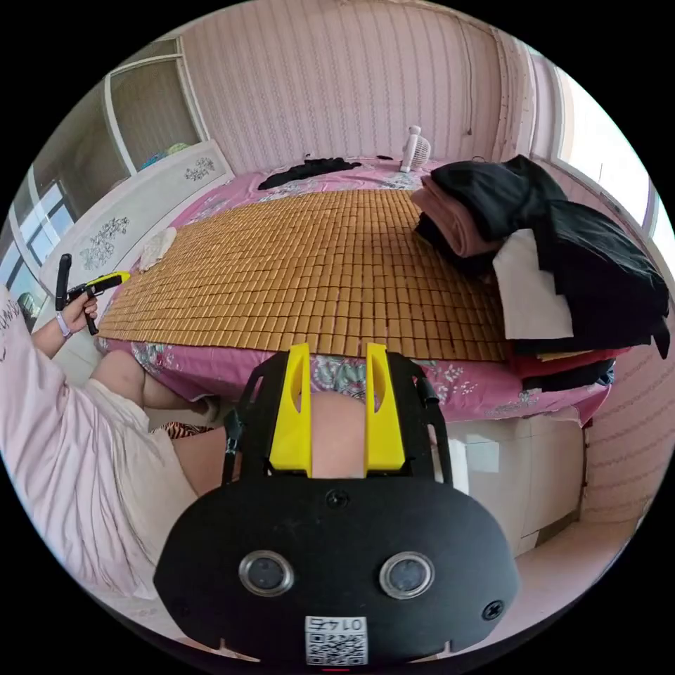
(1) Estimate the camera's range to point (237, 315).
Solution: 47 centimeters
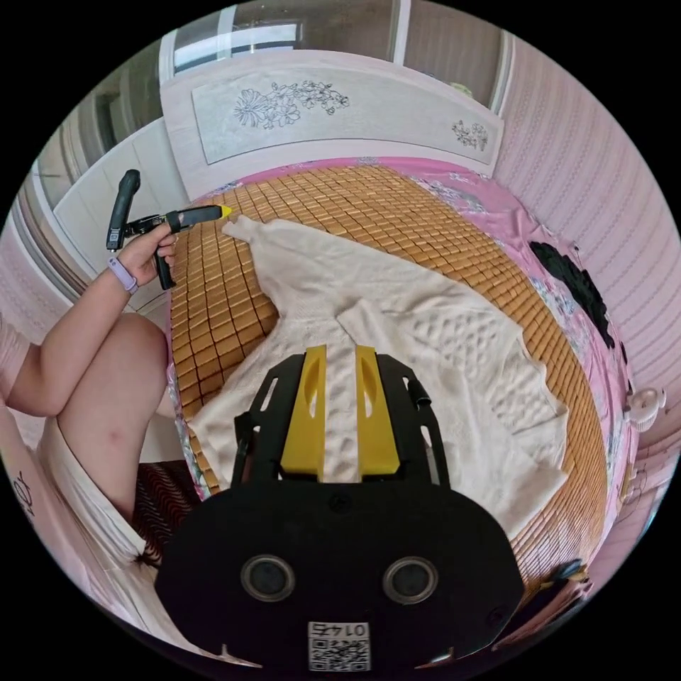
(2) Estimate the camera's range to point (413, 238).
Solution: 46 centimeters
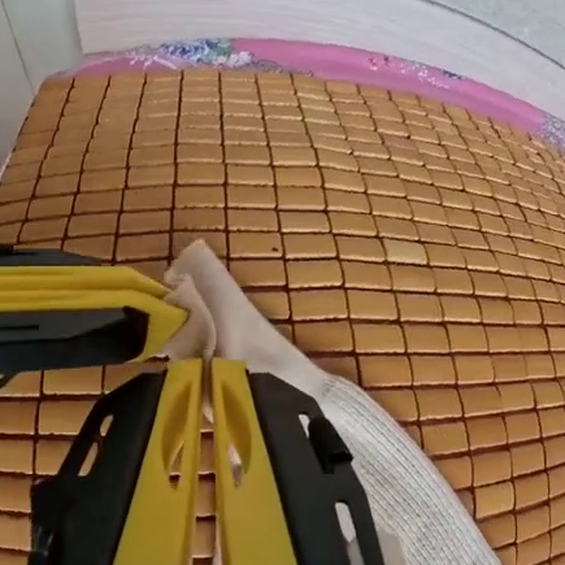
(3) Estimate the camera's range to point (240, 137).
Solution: 34 centimeters
